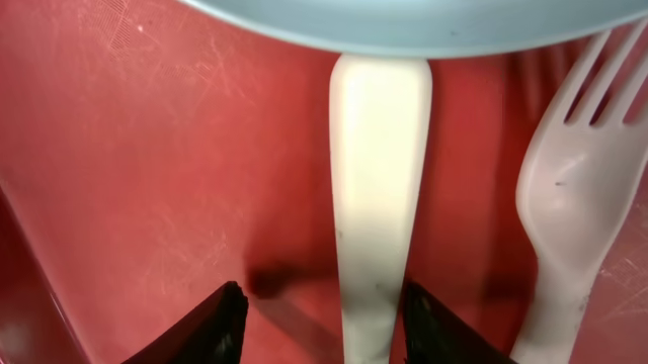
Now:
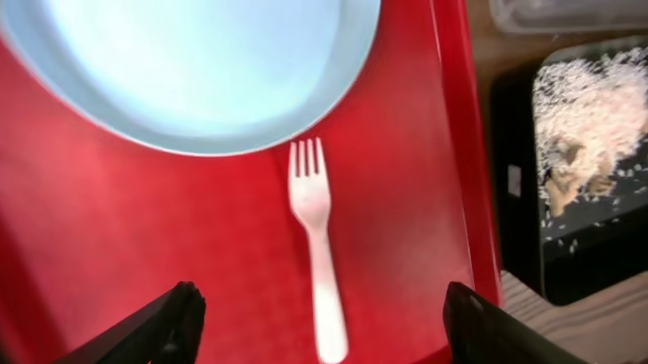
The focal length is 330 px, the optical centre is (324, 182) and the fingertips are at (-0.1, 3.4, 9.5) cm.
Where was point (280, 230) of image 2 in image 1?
[471, 242]
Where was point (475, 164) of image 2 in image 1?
out of view
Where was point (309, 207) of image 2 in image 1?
[566, 212]
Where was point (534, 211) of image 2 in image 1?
out of view
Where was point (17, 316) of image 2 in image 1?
out of view
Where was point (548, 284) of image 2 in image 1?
out of view
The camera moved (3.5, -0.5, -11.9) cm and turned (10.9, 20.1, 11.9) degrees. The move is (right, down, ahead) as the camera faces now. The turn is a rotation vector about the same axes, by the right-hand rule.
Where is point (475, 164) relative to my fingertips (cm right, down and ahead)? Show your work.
In image 1: out of view, so can't triangulate
Estimated depth ≈ 23.1 cm
Right of the camera = (x − centre x) × depth / focal length = (475 − 324) × 23.1 / 330 = 10.6 cm
Down from the camera = (y − centre y) × depth / focal length = (164 − 182) × 23.1 / 330 = -1.3 cm
From the fingertips = (right, down, depth) − fingertips = (10.6, -1.3, 23.1) − (-0.1, 3.4, 9.5) = (10.7, -4.7, 13.6) cm
Between the fingers? no
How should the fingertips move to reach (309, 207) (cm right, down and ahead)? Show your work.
In image 1: (566, 212)
Lens distortion: small
Corrected for the turn = (566, 212) rotated by (-10.9, -20.1, -11.9) degrees = (430, 234)
Parallax in x = 430 − 309 = 121 px
Pixels from centre = 430 − 324 = 106 px
Depth = (focal length × move right − pixels from centre × move ahead) / parallax = (330 × 3.5 − 106 × (-11.9)) / 121 = (1155 − (-1261.4)) / 121 = 2416.4 / 121 = 20.0 cm
Right of the camera = (x − centre x) × depth / focal length = (309 − 324) × 20.0 / 330 = -0.9 cm
Down from the camera = (y − centre y) × depth / focal length = (207 − 182) × 20.0 / 330 = 1.5 cm
From the fingertips = (right, down, depth) − fingertips = (-0.9, 1.5, 20.0) − (-0.1, 3.4, 9.5) = (-0.8, -1.9, 10.5) cm
Between the fingers? no
